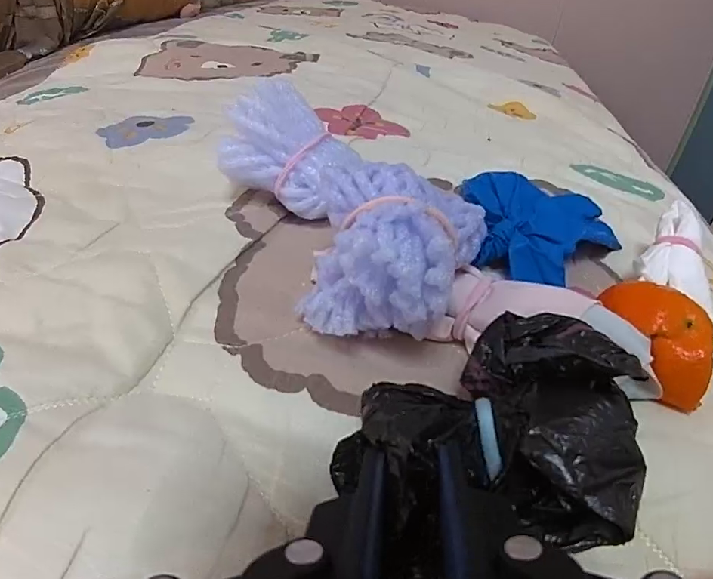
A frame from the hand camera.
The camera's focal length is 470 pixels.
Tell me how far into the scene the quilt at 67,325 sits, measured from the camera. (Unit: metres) 0.167 metres
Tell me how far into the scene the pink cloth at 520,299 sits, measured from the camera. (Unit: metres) 0.173 metres
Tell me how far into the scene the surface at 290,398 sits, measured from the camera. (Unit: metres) 0.154 metres
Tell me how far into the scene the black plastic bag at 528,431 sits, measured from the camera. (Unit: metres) 0.111 metres
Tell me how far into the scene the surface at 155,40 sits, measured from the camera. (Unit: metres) 0.578 metres
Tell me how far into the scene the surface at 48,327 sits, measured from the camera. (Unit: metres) 0.165 metres
